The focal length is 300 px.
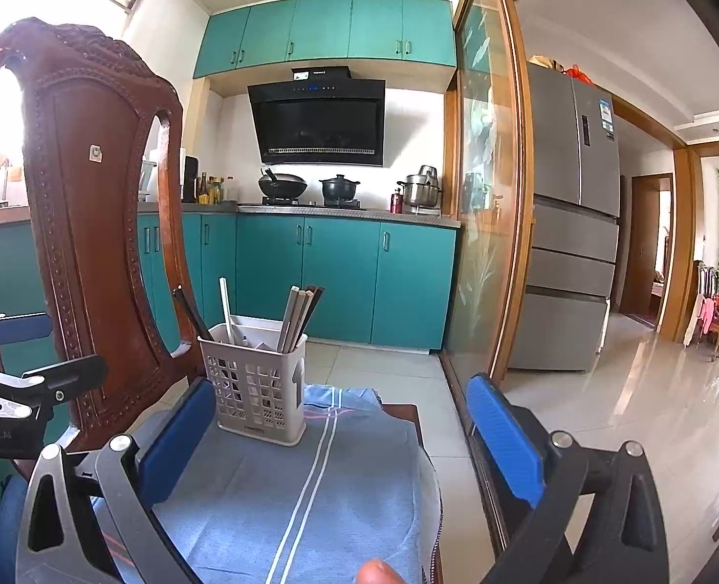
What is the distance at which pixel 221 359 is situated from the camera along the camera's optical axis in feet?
1.198

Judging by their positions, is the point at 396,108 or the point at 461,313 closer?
the point at 461,313

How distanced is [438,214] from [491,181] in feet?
2.895

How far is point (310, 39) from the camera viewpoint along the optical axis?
1.418 meters

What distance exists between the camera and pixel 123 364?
0.294 m

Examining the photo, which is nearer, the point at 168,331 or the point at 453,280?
the point at 168,331

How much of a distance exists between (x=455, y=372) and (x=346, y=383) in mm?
534

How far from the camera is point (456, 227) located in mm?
1564

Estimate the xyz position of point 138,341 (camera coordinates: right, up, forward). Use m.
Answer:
(-0.305, -0.070, 0.330)

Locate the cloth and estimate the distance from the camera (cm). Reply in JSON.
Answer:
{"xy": [298, 493], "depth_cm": 29.9}

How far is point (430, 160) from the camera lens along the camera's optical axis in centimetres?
197.3

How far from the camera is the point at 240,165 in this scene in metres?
2.019

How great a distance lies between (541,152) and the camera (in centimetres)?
126.2

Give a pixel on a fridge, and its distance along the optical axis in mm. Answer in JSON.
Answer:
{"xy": [573, 219], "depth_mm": 1323}

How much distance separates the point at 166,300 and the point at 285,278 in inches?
28.86

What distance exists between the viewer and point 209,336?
377 mm

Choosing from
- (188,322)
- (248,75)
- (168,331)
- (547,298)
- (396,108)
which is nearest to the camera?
(188,322)

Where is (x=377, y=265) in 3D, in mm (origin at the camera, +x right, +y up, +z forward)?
(97, 147, 1645)

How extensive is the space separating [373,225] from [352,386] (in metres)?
0.845
